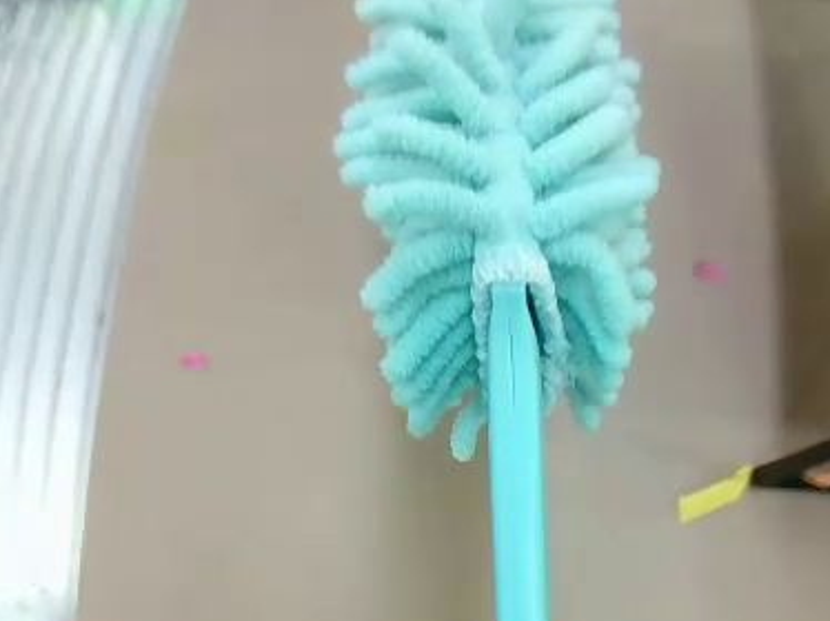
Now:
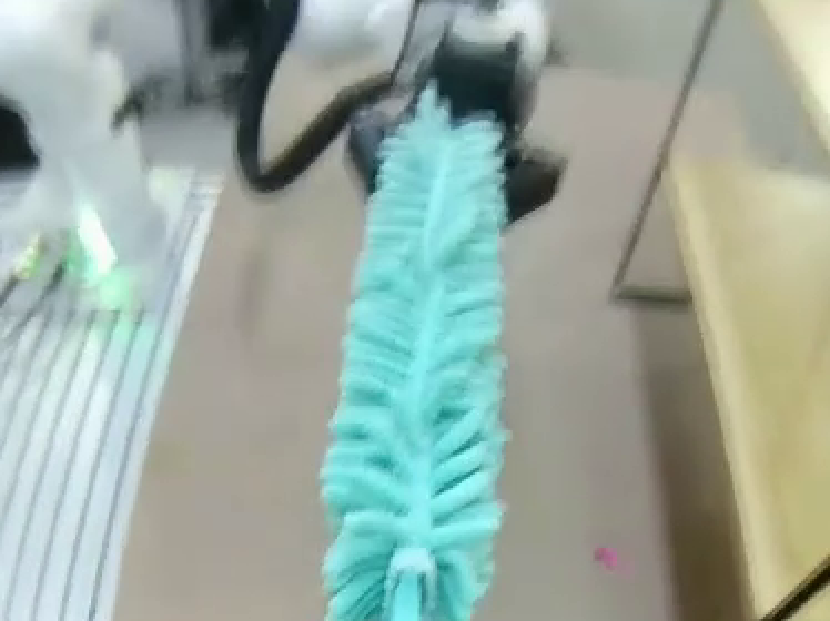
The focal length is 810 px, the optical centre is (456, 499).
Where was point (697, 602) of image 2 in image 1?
[809, 343]
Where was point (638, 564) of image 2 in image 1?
[742, 287]
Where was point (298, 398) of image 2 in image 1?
[332, 61]
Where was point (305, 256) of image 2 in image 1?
out of view
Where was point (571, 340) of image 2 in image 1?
[674, 8]
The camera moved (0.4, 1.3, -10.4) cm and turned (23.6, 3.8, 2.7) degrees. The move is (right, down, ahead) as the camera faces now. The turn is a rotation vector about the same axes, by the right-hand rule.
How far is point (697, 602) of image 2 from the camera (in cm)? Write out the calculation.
Same point in image 1: (809, 343)
Lens distortion: too large to triangulate
Depth: about 56.1 cm
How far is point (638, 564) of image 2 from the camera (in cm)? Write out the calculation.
Same point in image 1: (742, 287)
Lens distortion: too large to triangulate
Depth: about 57.6 cm
